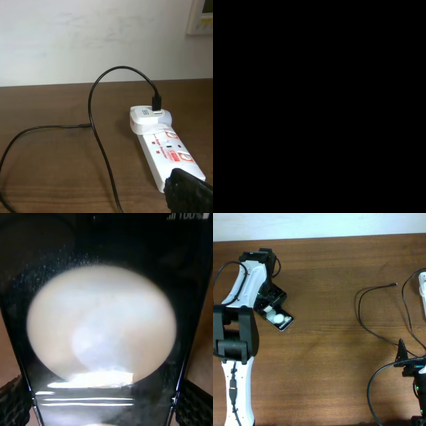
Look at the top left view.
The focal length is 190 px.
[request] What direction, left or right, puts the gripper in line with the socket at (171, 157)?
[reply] right
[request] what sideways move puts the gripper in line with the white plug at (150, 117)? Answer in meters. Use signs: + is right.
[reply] 0.125
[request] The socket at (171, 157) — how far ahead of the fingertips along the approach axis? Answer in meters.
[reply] 0.166
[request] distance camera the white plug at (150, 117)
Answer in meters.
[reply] 0.339
